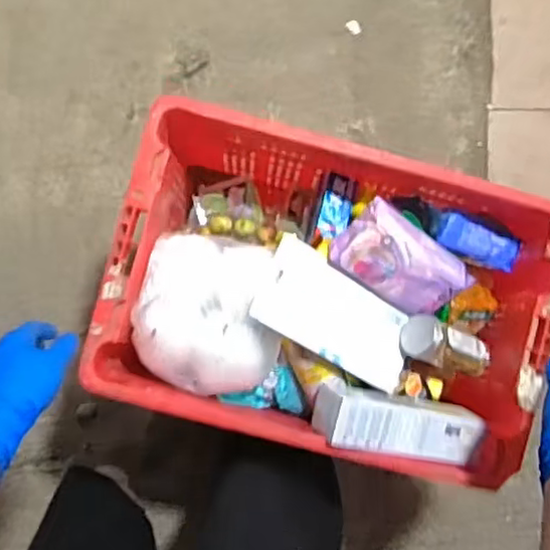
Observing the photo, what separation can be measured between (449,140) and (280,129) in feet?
2.608

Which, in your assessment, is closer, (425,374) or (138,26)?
(425,374)

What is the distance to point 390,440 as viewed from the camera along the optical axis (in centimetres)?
91.1

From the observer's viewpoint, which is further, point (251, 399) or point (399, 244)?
point (251, 399)

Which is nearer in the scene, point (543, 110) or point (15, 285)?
point (15, 285)

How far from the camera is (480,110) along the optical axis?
1621mm

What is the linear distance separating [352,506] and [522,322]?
801 mm

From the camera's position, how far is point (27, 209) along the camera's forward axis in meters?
1.540

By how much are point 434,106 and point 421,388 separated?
2.704 feet

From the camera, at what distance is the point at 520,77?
5.518ft

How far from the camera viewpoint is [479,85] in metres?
1.639

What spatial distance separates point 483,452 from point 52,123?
1164 millimetres

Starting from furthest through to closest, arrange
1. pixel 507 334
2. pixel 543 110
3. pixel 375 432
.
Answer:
pixel 543 110, pixel 507 334, pixel 375 432

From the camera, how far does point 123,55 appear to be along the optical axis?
62.67 inches

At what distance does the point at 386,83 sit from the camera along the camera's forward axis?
5.316ft

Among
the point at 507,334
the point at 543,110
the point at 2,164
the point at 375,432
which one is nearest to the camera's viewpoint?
the point at 375,432

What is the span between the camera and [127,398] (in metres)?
0.898

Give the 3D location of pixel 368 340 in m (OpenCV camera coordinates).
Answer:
(0.135, 0.095, 0.982)

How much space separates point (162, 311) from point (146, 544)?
1.831 feet

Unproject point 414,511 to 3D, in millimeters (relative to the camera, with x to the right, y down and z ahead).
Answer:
(328, 554, 1566)

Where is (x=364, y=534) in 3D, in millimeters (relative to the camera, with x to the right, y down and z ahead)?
(210, 610, 1568)

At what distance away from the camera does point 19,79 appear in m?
1.568

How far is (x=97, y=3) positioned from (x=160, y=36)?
161 mm
